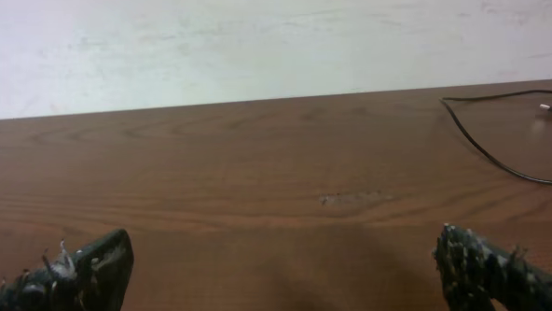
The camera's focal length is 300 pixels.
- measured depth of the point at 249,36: 55.3 cm
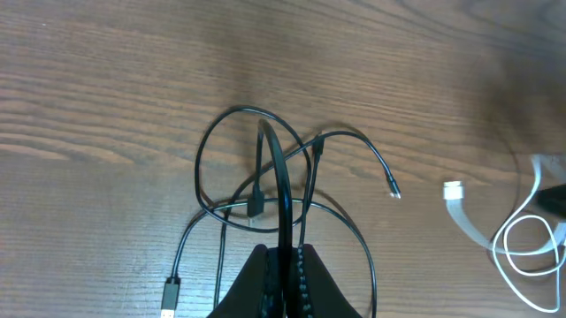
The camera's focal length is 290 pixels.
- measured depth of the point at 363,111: 35.7 cm
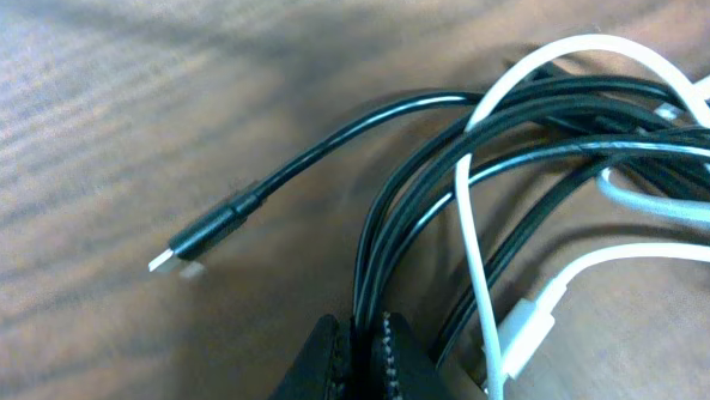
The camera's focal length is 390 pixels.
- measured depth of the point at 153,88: 12.8 cm
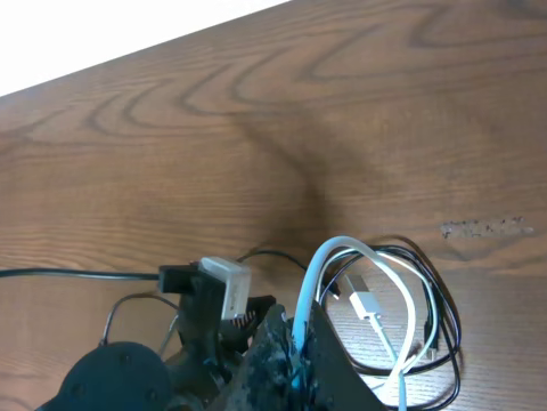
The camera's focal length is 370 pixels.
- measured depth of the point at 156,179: 56.1 cm
